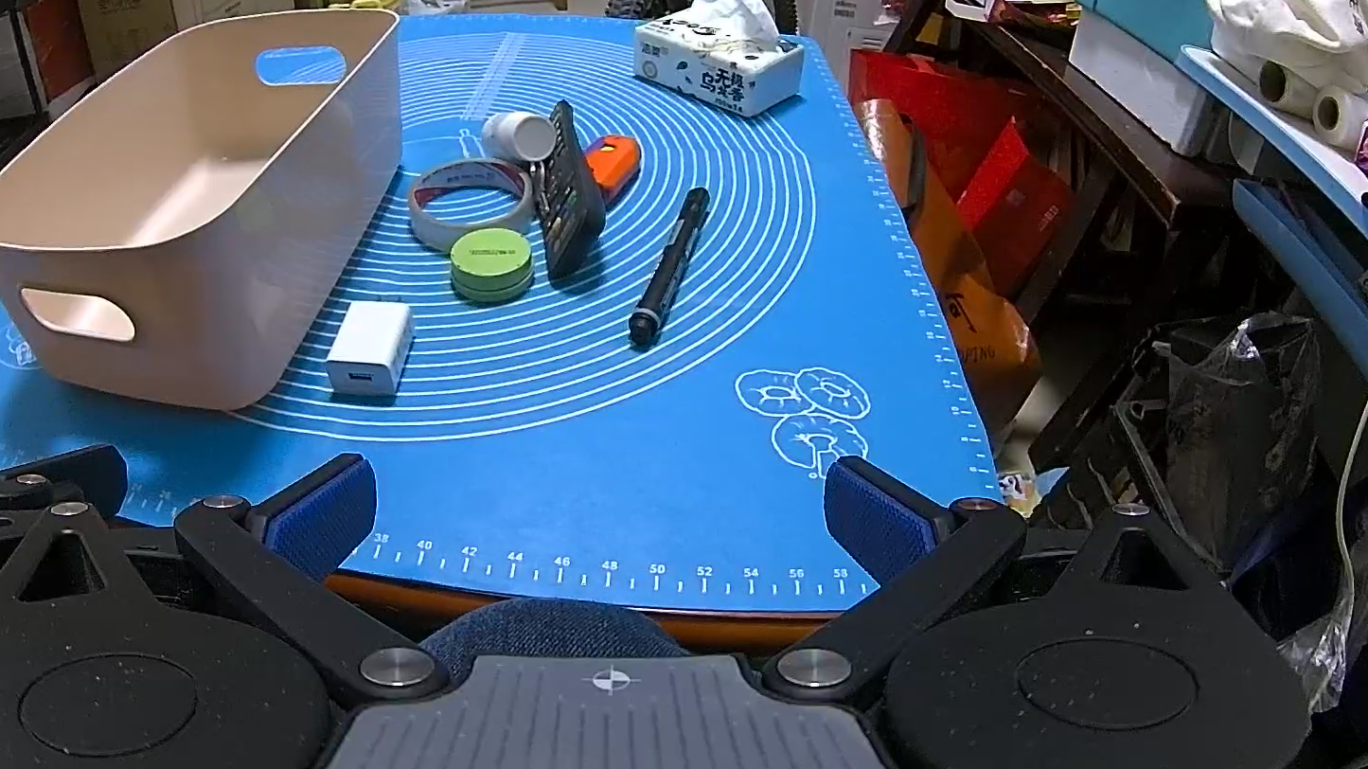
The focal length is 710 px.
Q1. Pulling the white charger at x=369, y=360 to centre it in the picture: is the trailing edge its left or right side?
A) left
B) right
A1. A

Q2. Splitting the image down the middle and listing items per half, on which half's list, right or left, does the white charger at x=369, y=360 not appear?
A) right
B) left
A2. A

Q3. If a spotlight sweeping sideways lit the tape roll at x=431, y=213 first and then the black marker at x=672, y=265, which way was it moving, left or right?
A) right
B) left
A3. A

